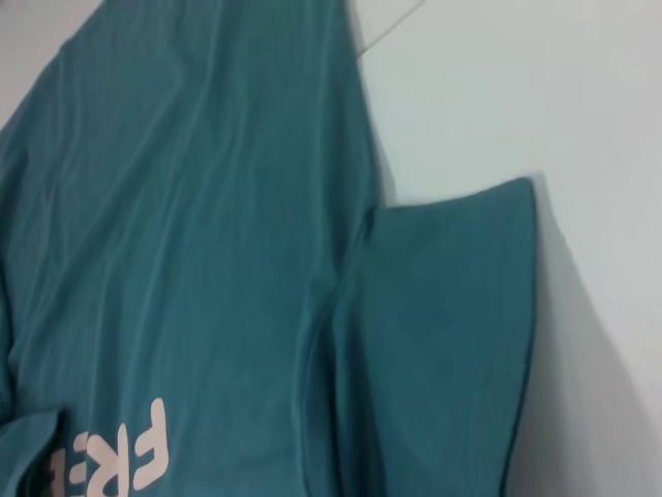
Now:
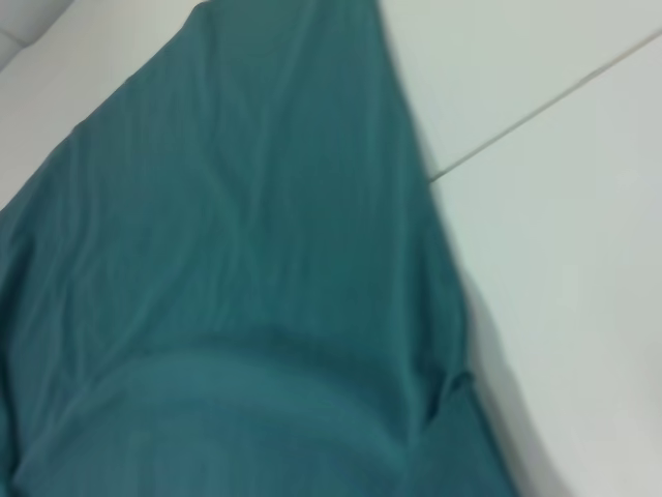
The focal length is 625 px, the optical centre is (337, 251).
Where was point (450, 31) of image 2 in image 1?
out of view
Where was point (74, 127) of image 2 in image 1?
[61, 46]
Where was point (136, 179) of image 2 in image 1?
[113, 86]
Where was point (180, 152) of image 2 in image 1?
[150, 56]
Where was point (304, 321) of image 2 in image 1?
[247, 189]
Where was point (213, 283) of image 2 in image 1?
[175, 167]
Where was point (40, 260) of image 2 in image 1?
[32, 168]
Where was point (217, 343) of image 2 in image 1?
[176, 218]
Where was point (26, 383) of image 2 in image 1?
[20, 275]
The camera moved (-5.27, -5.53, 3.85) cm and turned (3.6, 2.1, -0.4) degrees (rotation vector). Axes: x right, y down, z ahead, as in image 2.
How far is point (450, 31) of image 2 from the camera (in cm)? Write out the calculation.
Match in image 1: out of view, so can't triangulate
Depth ≈ 37.6 cm
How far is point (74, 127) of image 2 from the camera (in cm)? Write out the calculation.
Match in image 1: (61, 46)
Lens distortion: small
Without the rotation = (61, 46) rotated by (-3.6, -2.1, 0.4) degrees = (40, 84)
Shift in y = 84 - 127 = -43 px
Pixels from centre = 84 - 251 = -167 px
Depth = (focal length * move down - pixels from centre * move ahead) / shift = (625 * (-5.53) - (-167) * 3.85) / (-43) = (-3456.25 - (-642.95)) / (-43) = -2813.3 / (-43) = 65.4 cm
